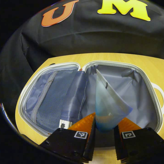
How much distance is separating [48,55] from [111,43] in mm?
500

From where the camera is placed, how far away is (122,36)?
30.4cm

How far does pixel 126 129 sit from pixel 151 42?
0.564m

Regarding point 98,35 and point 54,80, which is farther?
point 98,35

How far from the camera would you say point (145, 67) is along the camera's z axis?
25.7 centimetres

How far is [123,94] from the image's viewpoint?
0.630 ft

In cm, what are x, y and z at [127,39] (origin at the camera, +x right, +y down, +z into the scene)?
(24.3, -30.6, 30.5)

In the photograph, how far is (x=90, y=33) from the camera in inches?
13.66

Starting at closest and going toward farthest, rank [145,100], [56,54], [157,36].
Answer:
[145,100] < [157,36] < [56,54]

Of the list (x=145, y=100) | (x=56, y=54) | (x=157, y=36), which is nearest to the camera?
(x=145, y=100)

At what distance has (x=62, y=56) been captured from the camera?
515mm

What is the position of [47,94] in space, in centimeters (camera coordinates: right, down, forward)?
(-12.1, 4.5, 22.1)

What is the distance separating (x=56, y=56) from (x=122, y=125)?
0.607m

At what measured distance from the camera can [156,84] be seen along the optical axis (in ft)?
0.573

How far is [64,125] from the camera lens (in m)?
0.119

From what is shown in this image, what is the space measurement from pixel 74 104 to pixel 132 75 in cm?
21.9

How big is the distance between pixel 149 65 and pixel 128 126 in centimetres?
40.2

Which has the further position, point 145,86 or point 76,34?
point 76,34

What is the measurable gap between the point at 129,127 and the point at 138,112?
0.375 feet

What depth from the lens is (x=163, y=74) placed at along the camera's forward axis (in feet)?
0.623

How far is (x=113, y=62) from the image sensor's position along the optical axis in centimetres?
22.5

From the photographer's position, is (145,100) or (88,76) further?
(88,76)

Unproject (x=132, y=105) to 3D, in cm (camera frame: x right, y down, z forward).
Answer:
(13.9, 7.9, 16.0)
